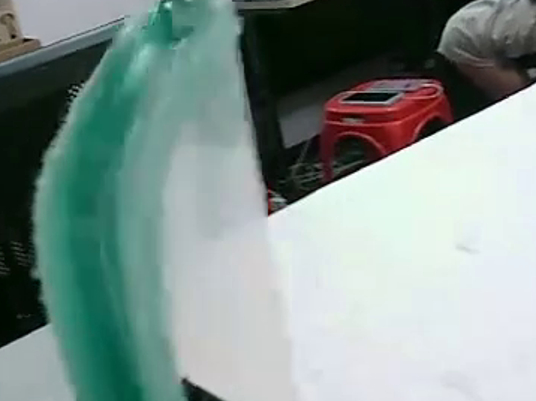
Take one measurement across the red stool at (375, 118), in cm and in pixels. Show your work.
True size ~ 33.2 cm
Edges: (321, 144), (443, 87)
Apparent size = sqrt((443 - 321)**2 + (144 - 87)**2) = 135 px
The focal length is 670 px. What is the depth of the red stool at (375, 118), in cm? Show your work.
Distance = focal length * true size / apparent size = 670 * 33.2 / 135 = 164.8 cm
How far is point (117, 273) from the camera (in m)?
0.095
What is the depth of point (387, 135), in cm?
170.8
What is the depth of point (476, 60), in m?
1.543
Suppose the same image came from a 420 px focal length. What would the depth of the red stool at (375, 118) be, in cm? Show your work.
Distance = focal length * true size / apparent size = 420 * 33.2 / 135 = 103.3 cm
